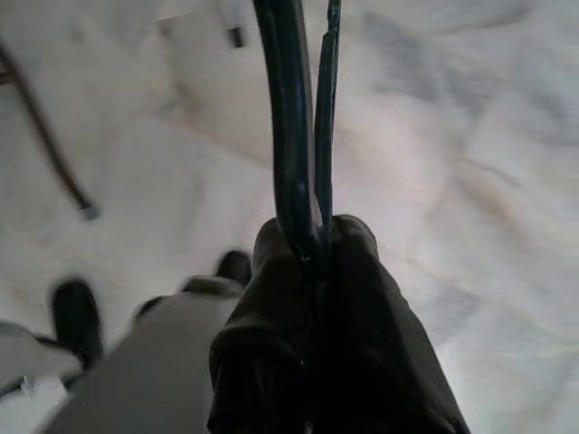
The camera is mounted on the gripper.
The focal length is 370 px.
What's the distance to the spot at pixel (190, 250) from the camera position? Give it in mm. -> In this image, the depth of the spot at pixel (190, 250) is roughly 619 mm.
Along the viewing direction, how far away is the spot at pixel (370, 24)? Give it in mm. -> The spot at pixel (370, 24) sits 638 mm from the camera.
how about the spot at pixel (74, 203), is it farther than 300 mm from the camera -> yes
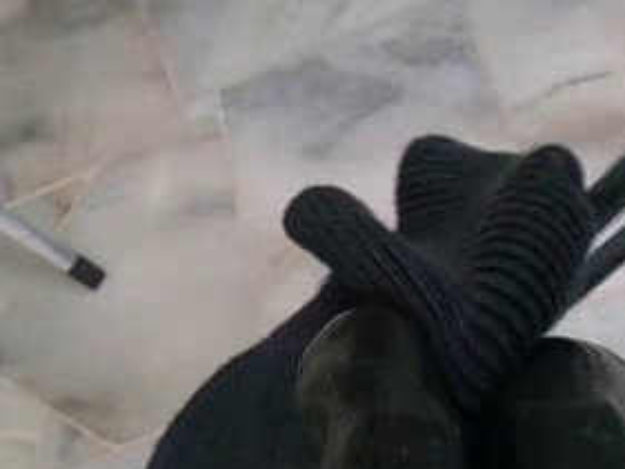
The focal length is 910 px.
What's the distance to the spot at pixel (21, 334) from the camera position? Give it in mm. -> In this image, the depth of the spot at pixel (21, 334) is roughly 947 mm.
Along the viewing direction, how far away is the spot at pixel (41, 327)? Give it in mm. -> The spot at pixel (41, 327) sits 942 mm from the camera.
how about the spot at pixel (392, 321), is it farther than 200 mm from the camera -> no
